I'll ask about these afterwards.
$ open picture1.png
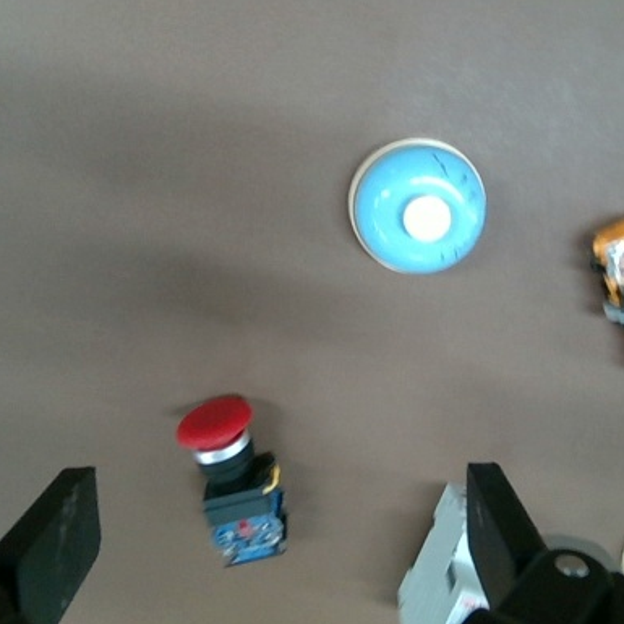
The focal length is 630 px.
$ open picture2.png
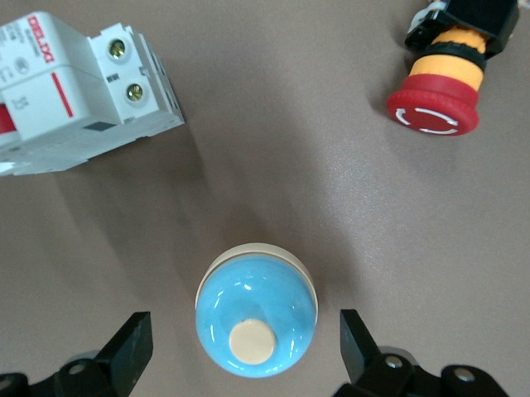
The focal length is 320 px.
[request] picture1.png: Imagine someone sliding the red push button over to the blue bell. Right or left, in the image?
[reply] right
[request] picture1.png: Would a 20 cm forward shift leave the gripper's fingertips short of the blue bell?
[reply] No.
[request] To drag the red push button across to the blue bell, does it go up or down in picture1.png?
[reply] up
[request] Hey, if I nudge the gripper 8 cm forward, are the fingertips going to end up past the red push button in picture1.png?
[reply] No.
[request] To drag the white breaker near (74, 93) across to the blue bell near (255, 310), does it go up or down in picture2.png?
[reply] down
